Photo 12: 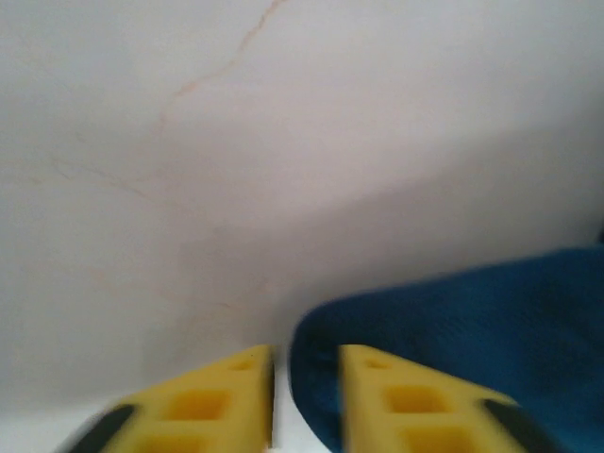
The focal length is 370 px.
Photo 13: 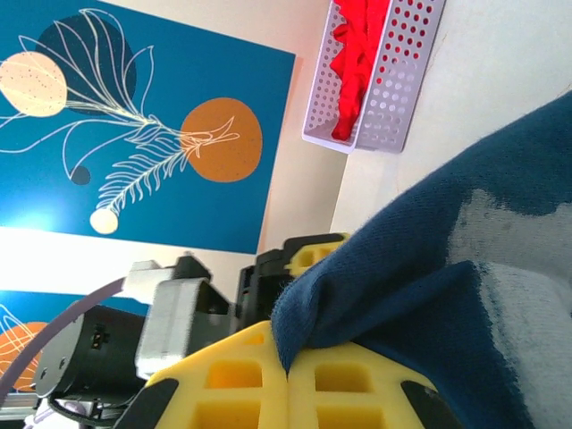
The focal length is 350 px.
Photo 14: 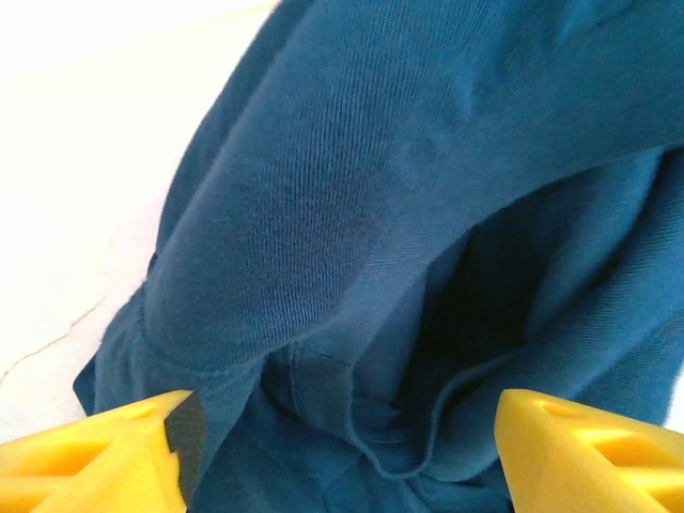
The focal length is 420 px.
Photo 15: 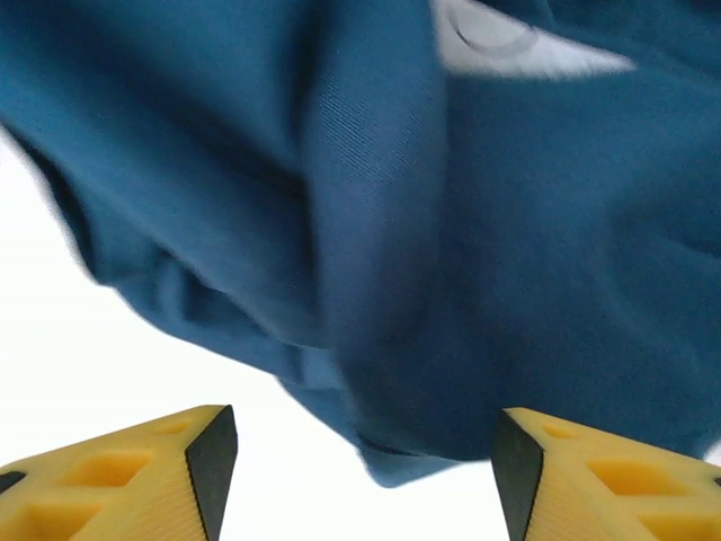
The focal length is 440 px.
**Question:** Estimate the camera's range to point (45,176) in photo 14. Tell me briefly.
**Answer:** Close to 353 millimetres.

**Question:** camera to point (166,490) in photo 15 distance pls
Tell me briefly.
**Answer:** Estimated at 64 millimetres.

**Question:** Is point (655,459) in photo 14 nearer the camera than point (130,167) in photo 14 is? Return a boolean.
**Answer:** True

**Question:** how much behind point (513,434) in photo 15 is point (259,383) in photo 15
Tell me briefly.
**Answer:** 146 millimetres behind.

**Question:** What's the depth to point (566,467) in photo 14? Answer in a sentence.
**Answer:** That's 65 millimetres.

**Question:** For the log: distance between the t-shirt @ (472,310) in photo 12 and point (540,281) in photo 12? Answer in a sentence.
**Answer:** I'd say 30 millimetres.

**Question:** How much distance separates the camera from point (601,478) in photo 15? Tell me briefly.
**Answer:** Close to 70 millimetres.

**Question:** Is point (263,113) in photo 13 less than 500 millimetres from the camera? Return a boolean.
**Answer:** False

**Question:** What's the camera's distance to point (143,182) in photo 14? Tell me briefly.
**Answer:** Close to 361 millimetres.

